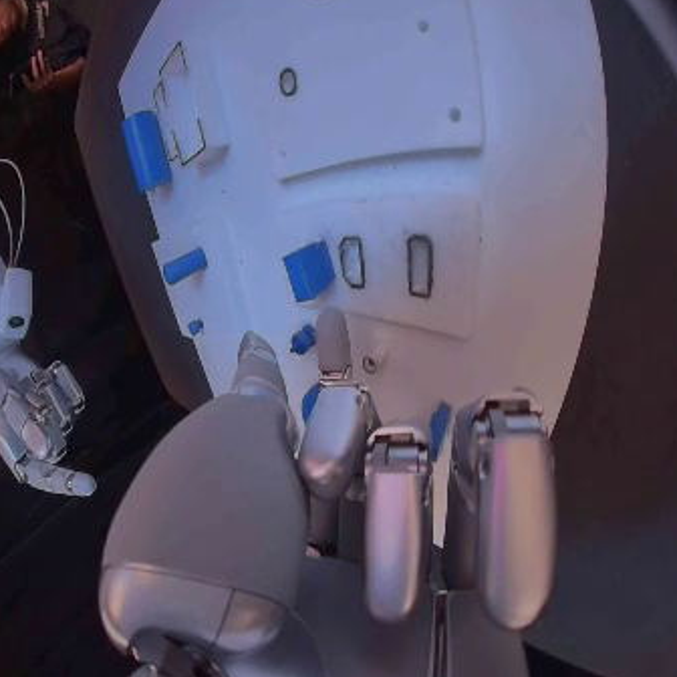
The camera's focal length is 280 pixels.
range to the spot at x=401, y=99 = 10 cm
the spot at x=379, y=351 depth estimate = 17 cm
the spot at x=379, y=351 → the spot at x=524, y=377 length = 8 cm
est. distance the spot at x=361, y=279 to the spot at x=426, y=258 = 4 cm
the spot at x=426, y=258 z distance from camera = 13 cm
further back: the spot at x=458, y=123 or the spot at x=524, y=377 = the spot at x=524, y=377
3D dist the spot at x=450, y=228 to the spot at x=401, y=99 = 5 cm
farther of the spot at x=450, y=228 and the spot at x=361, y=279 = the spot at x=361, y=279
